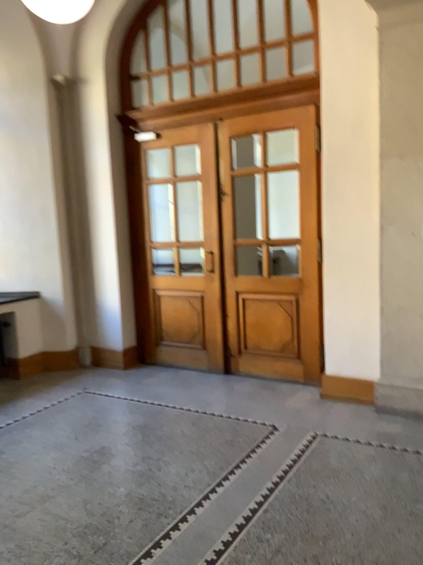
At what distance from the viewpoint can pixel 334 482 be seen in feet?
9.68

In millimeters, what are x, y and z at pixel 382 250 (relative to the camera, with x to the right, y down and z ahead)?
(1375, -258, 3960)

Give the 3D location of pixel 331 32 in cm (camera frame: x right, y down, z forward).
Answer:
(99, -205, 402)

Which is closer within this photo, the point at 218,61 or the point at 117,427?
the point at 117,427

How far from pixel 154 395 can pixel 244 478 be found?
1702 mm

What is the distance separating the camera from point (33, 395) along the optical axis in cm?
470

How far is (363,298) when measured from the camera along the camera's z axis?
419 cm

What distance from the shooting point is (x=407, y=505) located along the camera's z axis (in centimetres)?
269

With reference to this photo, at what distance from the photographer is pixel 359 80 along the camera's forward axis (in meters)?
3.95

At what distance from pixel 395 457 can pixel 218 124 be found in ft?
11.1

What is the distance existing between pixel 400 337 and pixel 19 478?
2972 millimetres

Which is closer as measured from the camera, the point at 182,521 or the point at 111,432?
the point at 182,521

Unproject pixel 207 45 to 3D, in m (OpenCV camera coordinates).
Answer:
(-0.04, -2.38, 4.94)

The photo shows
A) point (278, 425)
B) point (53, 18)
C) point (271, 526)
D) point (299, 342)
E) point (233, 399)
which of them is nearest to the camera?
point (271, 526)

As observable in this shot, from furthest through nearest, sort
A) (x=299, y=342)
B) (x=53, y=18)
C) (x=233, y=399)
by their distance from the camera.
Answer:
1. (x=299, y=342)
2. (x=233, y=399)
3. (x=53, y=18)

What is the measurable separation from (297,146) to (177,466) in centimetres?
294

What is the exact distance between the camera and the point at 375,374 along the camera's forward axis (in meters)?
4.15

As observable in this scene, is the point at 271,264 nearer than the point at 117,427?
No

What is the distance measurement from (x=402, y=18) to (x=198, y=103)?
2.06 meters

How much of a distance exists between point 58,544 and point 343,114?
364 centimetres

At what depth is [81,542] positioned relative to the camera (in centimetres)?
253

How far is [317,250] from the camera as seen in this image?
176 inches

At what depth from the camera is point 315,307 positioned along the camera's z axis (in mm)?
4659
